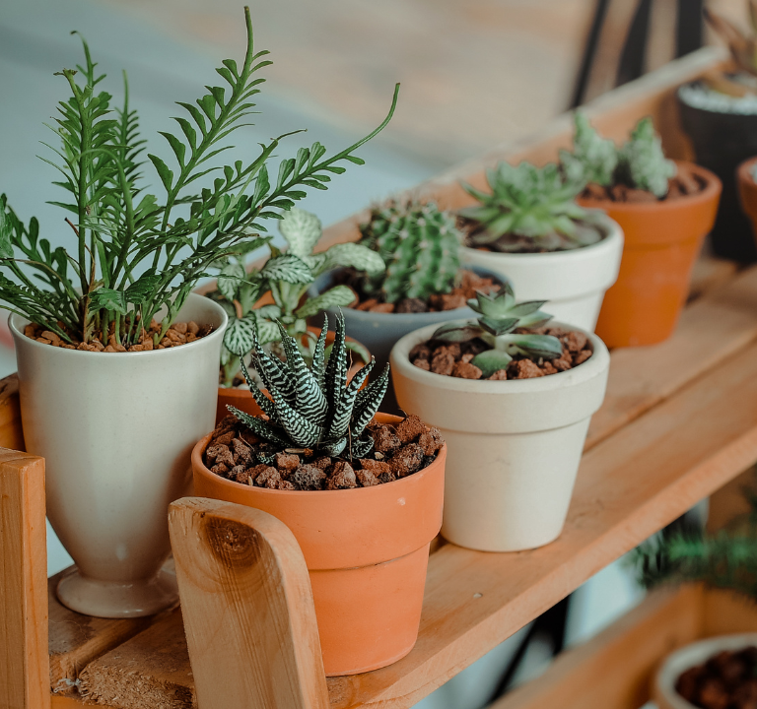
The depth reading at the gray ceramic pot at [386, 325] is 69 centimetres.
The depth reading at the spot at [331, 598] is 53 centimetres.
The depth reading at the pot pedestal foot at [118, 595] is 59 centimetres.
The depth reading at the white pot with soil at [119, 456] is 56 centimetres.
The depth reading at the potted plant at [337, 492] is 51 centimetres.
